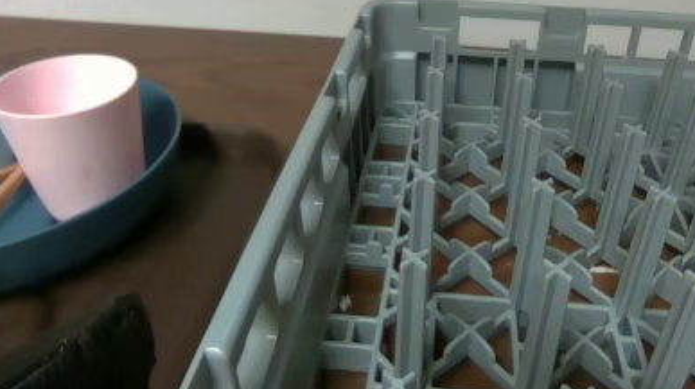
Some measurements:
Where does the blue plate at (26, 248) sit laterally compared with the fingertips, in cm? Number only. Use signs: + is right.
=> -19.2
teleop check: sideways distance from claw to the pink cup, in cm? Number only. Count right as positive.
=> -18.4
how far is the pink cup in front of gripper along the direction its pointing
Report lengths in cm. Number only.
=> 20.3
How far ahead of the fingertips is the blue plate, measured along the gripper's pointing direction, in cm? Number only.
=> 15.6
